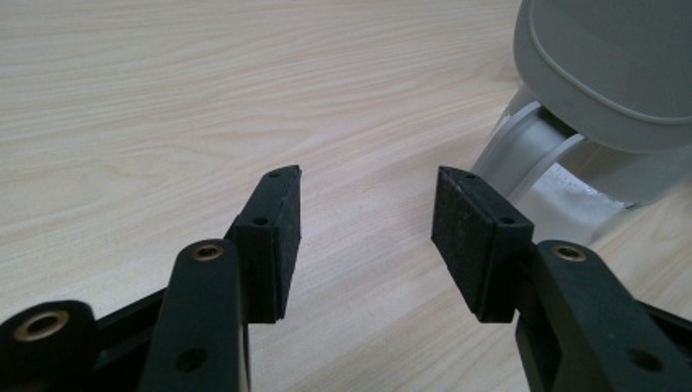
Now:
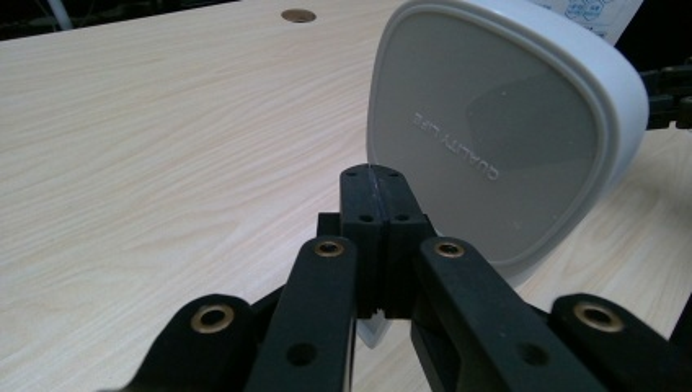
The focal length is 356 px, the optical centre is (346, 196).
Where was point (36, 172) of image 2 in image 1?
[112, 54]
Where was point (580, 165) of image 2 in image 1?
moved
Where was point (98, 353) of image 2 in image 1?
[167, 221]
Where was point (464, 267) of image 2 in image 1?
on the gripper
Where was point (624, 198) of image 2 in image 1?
out of view
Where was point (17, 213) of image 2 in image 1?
[92, 85]
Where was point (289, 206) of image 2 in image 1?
[364, 126]
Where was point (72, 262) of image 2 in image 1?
[144, 136]
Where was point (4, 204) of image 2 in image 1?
[80, 76]
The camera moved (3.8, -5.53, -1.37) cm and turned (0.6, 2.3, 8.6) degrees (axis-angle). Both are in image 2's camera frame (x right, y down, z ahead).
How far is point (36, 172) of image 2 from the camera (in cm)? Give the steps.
Same point in image 1: (112, 54)
Lens distortion: small
Corrected for the turn = (112, 54) rotated by (-0.6, -2.3, -8.6) degrees = (73, 93)
Disparity in y = 93 - 172 = -79 px
Pixels from centre = 93 - 196 = -103 px
Depth = (focal length × move down - pixels from centre × move ahead) / disparity = (356 × (-5.53) - (-103) × (-1.37)) / (-79) = (-1968.68 - 141.11) / (-79) = -2109.79 / (-79) = 26.7 cm
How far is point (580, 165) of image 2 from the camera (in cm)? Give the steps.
Same point in image 1: it moved, so can't triangulate
Depth by eye ≈ 8.5 cm
